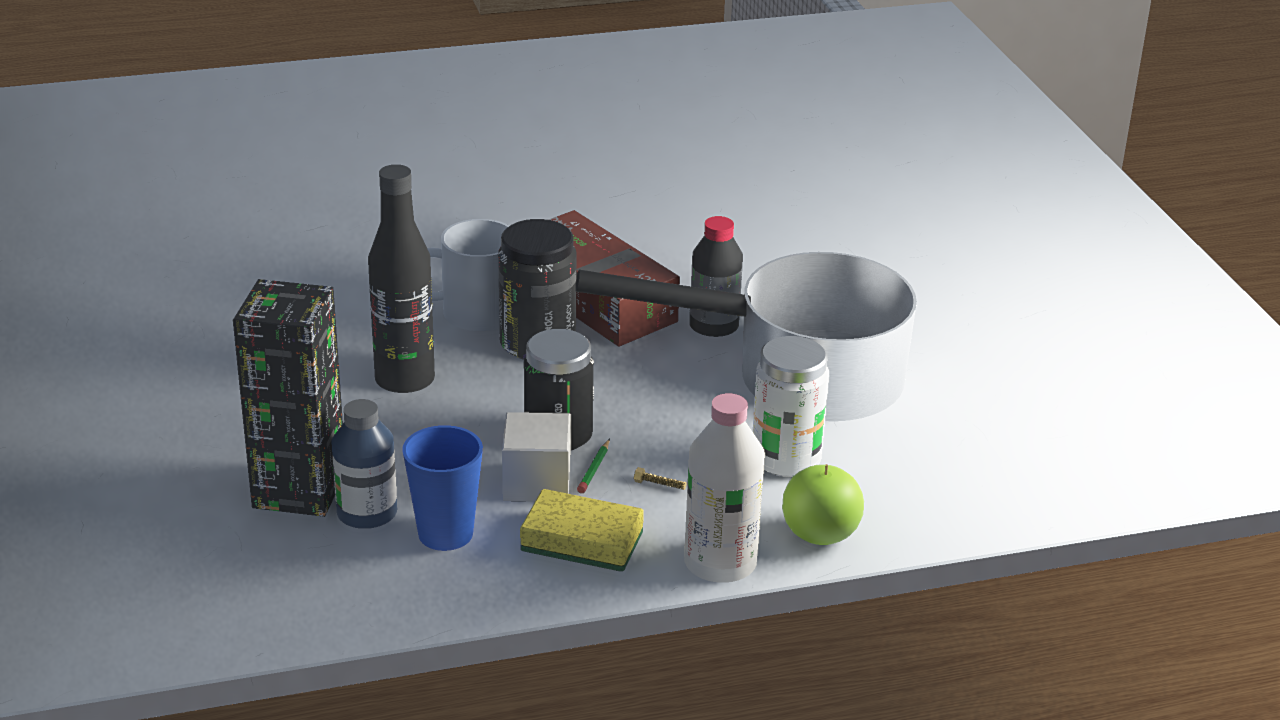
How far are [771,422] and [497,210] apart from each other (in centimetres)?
58.3

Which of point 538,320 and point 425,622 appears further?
point 538,320

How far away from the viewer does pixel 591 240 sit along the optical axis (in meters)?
2.135

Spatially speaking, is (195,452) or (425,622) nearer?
(425,622)

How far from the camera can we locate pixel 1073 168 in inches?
95.51

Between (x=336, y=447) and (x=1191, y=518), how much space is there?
30.81 inches

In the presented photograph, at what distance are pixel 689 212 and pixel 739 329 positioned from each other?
25.6 centimetres

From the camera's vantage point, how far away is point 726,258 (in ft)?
6.700

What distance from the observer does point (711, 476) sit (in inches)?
66.64

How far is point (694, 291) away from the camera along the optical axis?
6.439ft

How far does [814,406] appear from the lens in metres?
1.841

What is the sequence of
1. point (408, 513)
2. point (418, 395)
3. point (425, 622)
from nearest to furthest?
point (425, 622) → point (408, 513) → point (418, 395)

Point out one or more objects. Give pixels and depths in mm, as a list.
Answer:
- box [289,394]: 1746 mm
- bottle [364,467]: 1766 mm

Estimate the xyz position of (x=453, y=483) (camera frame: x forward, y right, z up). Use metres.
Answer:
(1.730, -0.161, -0.107)

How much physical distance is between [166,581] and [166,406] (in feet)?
0.890

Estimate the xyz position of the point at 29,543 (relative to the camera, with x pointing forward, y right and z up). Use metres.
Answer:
(1.774, -0.540, -0.162)

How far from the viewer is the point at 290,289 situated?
175.5cm

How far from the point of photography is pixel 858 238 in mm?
2269
